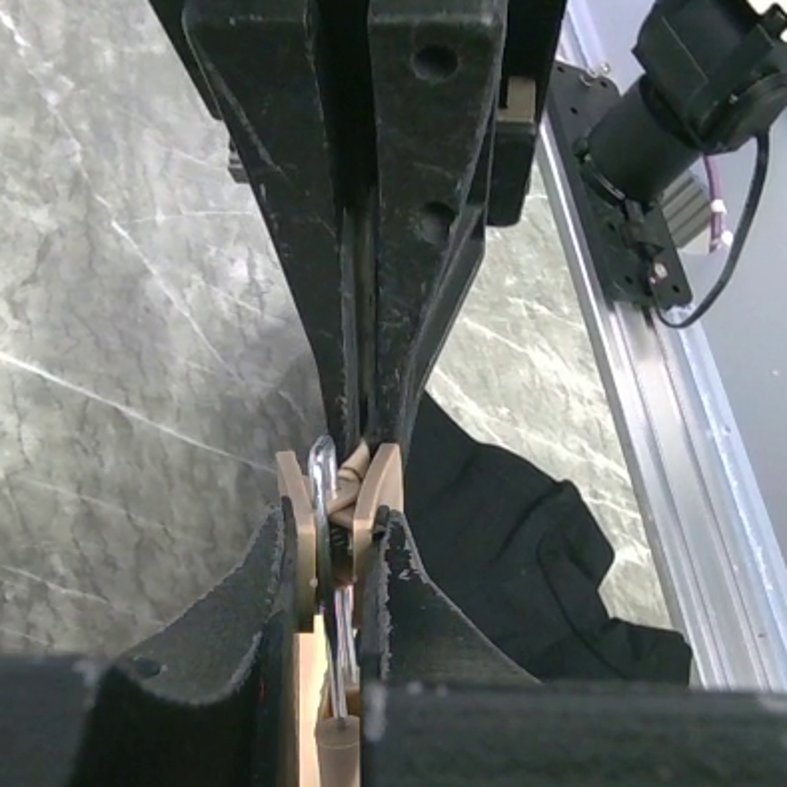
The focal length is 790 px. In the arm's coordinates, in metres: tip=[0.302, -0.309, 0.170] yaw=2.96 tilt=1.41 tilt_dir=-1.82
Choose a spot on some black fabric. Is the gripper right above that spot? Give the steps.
Black fabric: pixel (512, 544)
Going straight down, the gripper lands at: (186, 683)
Offset right in the image ≈ 0.137 m
Offset up in the image ≈ 0.073 m
Image right, in the arm's axes = (cos(yaw), sin(yaw)) = (cos(2.96), sin(2.96)) = (-0.984, 0.181)
Image up, in the arm's axes = (-sin(yaw), cos(yaw)) = (-0.181, -0.984)
Move = offset right * image right + offset up * image up = 0.137 * (-0.984, 0.181) + 0.073 * (-0.181, -0.984) = (-0.148, -0.047) m
Target = tip + move = (0.302, -0.309) + (-0.148, -0.047) = (0.154, -0.356) m
Distance to move = sqrt((-0.148)^2 + (-0.047)^2) = 0.155 m
Lined up (within 0.02 m)? 0.155 >= 0.02, so no
